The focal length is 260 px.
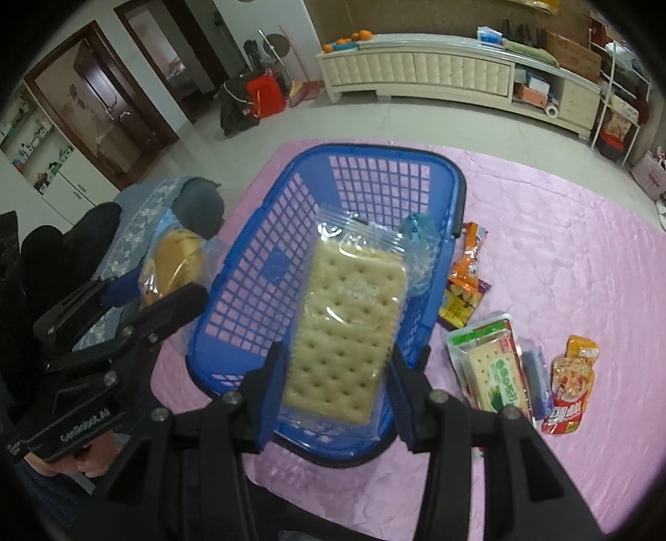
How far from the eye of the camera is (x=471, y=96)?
992mm

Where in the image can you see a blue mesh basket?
[258,266]

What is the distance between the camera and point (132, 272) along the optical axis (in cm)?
13.6

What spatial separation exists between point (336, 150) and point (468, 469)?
0.279m

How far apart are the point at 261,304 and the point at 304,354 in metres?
0.164

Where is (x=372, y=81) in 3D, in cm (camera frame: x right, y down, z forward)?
(22.6, -120.2, 115.9)

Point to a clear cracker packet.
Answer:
(346,329)

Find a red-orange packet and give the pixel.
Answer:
[570,387]

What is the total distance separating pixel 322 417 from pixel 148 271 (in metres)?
0.127

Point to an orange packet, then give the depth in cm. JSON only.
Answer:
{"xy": [468, 262], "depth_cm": 25.2}

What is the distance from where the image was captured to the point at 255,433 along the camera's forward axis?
6.4 centimetres

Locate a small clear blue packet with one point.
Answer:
(416, 229)

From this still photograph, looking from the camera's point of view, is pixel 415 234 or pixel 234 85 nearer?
pixel 415 234

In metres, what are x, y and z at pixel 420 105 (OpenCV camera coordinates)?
(0.503, -1.038, 1.161)

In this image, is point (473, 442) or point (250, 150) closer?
point (473, 442)

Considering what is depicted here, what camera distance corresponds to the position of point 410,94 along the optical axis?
3.782ft

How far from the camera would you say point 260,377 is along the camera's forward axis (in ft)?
0.293

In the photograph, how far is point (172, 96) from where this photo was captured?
1.756 metres

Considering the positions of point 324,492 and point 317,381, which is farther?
point 324,492

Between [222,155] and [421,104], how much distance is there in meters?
1.334

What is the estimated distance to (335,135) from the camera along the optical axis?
1.206 meters

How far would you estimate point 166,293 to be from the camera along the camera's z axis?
0.383 feet

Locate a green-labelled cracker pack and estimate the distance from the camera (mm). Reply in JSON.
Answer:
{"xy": [495, 371], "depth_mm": 204}
